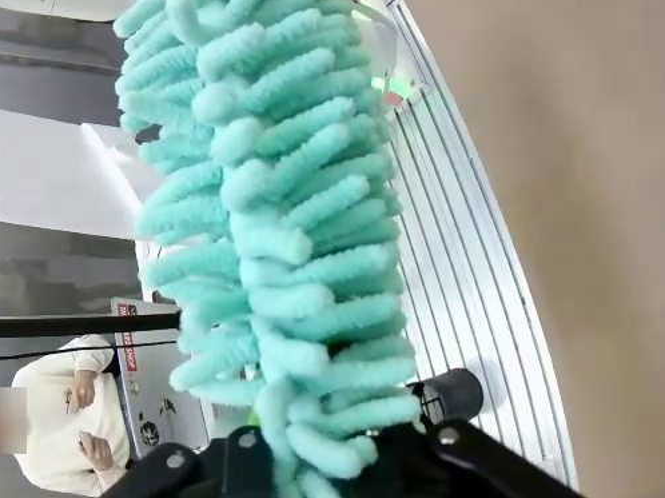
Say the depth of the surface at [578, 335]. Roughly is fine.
Its depth is about 0.42 m.
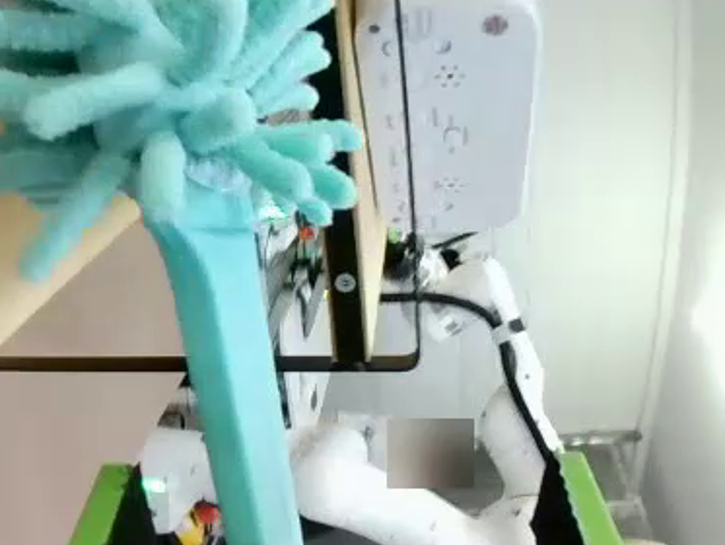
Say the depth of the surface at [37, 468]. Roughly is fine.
Its depth is about 0.60 m.
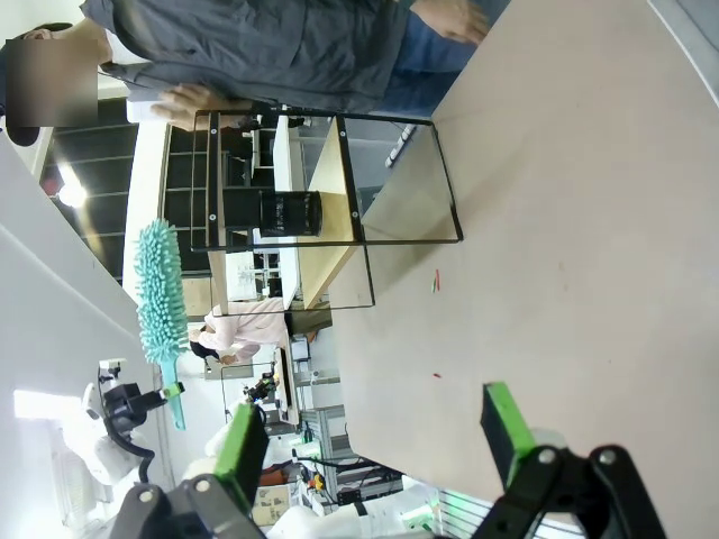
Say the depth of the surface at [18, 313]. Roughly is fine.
Its depth is about 1.82 m.
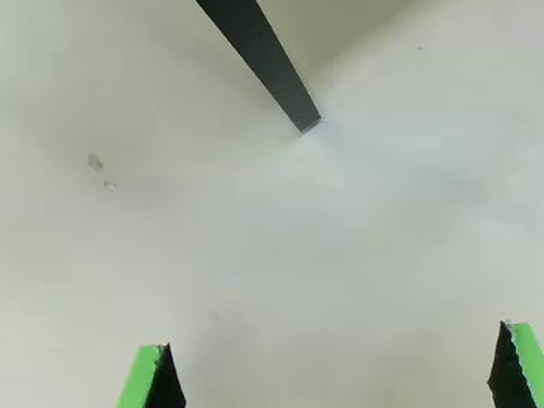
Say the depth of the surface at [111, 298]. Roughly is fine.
Its depth is about 0.25 m.
